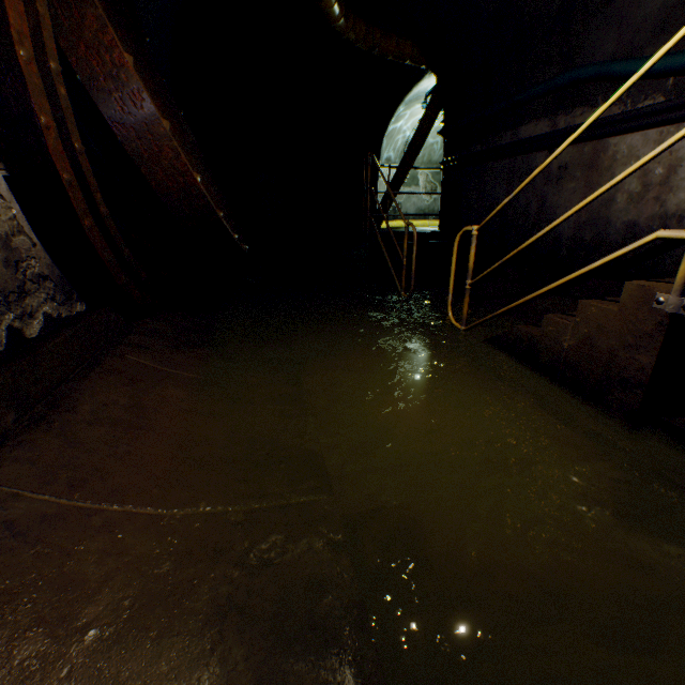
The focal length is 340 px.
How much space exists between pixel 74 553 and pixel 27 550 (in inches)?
5.1

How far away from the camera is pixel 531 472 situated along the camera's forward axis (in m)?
1.91

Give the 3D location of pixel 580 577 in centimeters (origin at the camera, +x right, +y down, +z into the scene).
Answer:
(95, 94, 136)

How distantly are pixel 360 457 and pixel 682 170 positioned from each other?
341 cm

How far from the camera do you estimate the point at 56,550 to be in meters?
1.14

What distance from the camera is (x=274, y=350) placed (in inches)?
127

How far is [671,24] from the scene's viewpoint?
2.69 metres

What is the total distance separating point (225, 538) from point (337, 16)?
25.4 feet

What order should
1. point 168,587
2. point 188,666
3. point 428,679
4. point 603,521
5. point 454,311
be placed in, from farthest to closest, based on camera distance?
point 454,311 → point 603,521 → point 168,587 → point 428,679 → point 188,666

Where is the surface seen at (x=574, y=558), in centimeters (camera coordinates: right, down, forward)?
(97, 91, 144)

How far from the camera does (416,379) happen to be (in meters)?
2.96

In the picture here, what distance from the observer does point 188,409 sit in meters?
2.13

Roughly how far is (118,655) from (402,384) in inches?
89.9

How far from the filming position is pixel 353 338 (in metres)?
3.90

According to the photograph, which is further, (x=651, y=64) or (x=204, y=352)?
(x=204, y=352)

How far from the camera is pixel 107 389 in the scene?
197cm

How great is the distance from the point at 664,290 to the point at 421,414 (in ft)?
4.91

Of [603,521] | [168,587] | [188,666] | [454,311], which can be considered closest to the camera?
[188,666]

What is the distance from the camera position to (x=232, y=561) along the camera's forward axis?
50.1 inches

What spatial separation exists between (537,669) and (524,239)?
446 cm

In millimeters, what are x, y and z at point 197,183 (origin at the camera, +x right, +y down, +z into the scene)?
(-950, -1041, 2244)

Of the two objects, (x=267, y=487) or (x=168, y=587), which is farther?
(x=267, y=487)

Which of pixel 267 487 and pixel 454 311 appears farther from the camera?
pixel 454 311
